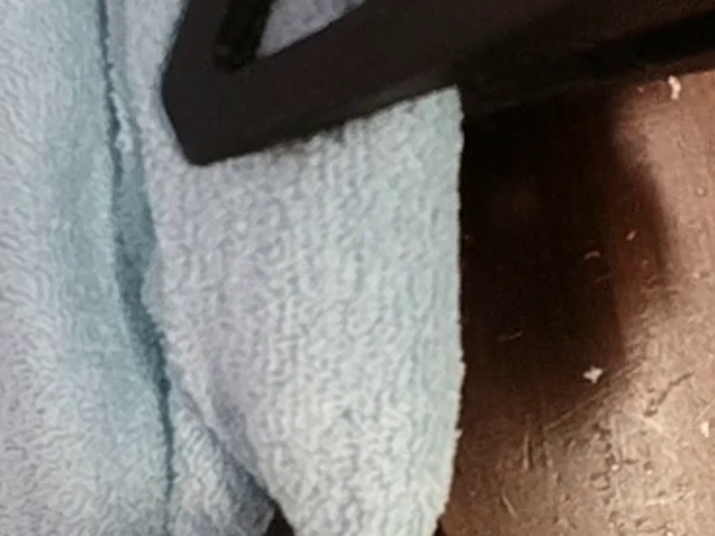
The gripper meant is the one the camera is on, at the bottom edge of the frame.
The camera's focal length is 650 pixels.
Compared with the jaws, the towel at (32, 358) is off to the left.
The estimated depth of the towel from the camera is 4 inches.
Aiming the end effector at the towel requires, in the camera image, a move up.
